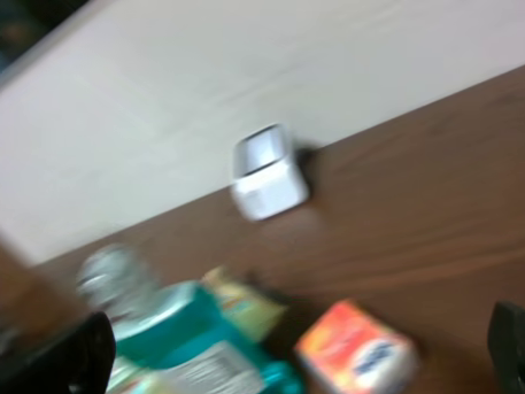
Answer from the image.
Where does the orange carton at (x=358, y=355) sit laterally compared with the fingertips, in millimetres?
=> Right: 43 millimetres
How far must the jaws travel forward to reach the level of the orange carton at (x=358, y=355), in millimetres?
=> Approximately 112 millimetres
